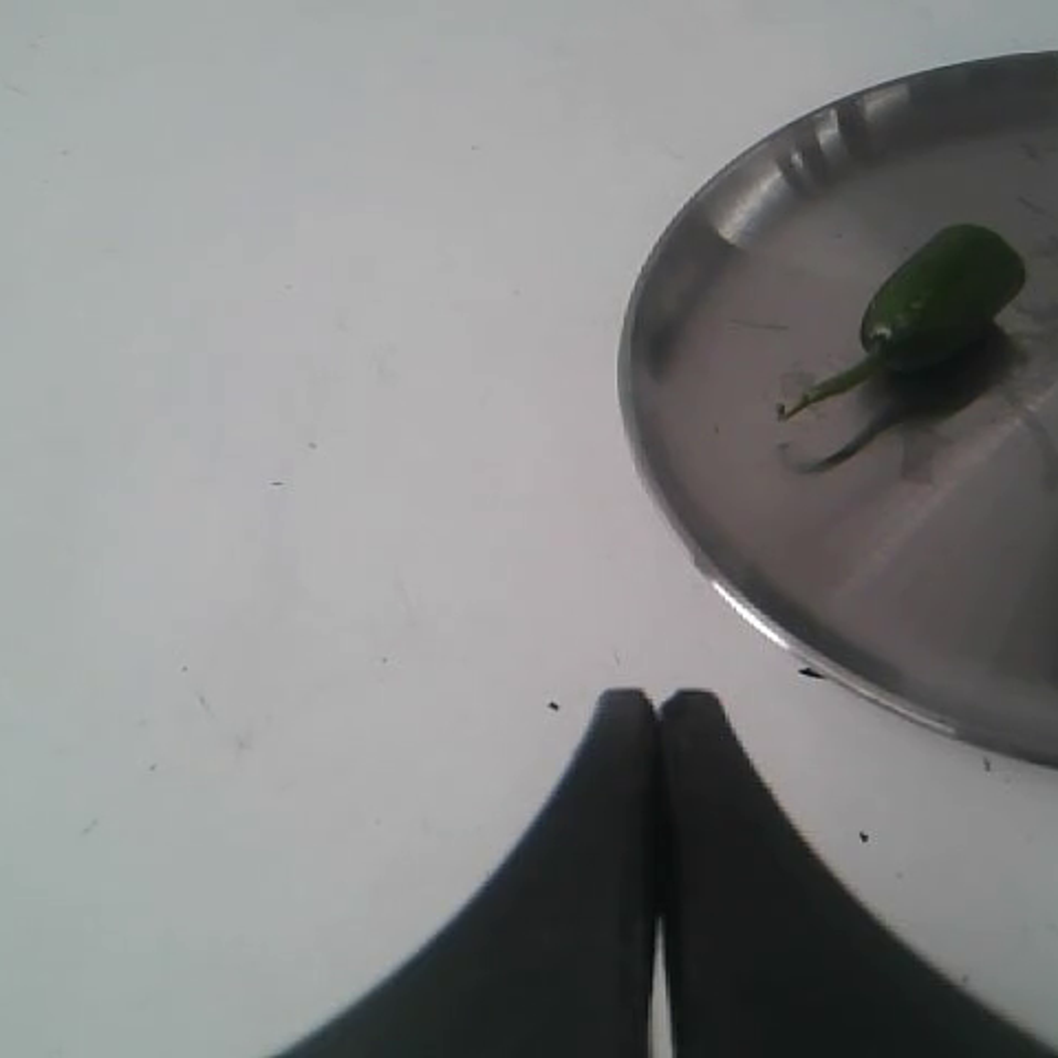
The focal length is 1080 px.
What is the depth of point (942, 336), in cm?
28.9
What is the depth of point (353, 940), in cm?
21.6
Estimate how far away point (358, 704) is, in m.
0.253
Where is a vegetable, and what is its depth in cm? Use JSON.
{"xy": [944, 296], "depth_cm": 28.7}
